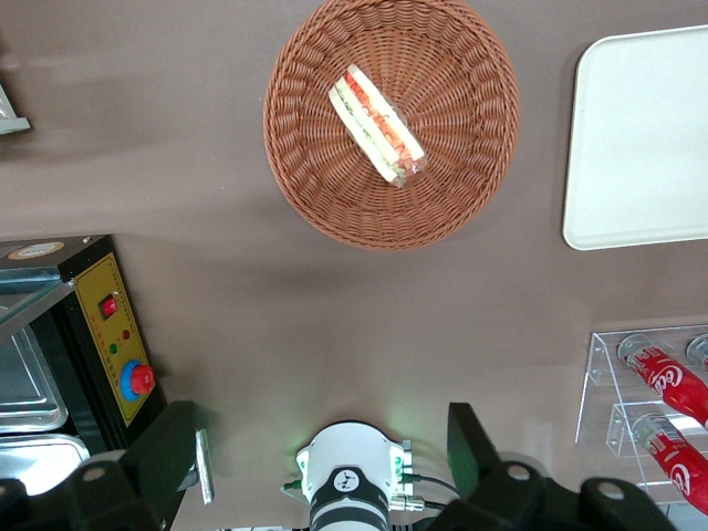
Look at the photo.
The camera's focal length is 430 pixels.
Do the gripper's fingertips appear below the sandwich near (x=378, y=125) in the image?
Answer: yes
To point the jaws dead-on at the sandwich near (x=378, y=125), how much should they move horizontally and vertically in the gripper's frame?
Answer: right: 3.7 cm / up: 15.5 cm
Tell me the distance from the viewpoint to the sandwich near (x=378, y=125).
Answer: around 45.0 cm
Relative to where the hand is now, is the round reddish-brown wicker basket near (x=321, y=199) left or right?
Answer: left
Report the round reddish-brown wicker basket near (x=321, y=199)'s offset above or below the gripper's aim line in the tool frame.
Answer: up: 7.8 cm
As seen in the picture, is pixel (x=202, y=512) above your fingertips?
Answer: no
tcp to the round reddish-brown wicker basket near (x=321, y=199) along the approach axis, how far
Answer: around 40.8 cm
